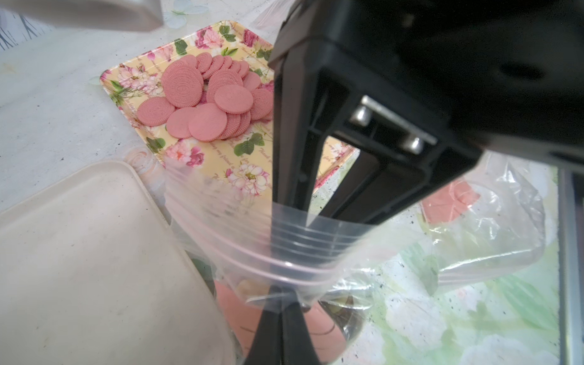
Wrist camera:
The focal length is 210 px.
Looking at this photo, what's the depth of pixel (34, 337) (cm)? 14.3
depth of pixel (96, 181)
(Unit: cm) 20.0
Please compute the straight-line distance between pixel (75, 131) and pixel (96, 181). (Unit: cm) 8.5
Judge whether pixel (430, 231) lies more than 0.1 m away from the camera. yes
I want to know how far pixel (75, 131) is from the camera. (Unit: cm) 23.1
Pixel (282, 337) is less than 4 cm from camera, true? no
